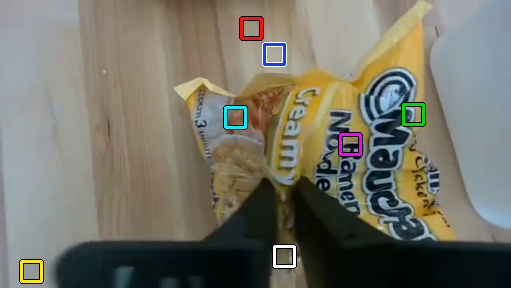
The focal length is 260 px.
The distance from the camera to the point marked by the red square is five inches.
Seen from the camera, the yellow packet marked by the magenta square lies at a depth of four inches.
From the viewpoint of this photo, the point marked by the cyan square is four inches away.
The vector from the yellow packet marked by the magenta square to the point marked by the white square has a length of two inches.
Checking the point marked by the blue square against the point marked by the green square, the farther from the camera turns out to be the point marked by the blue square.
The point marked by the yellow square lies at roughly four inches from the camera.
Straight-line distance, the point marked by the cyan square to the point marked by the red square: two inches.
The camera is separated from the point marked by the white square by four inches.
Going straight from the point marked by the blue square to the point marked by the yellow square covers six inches.
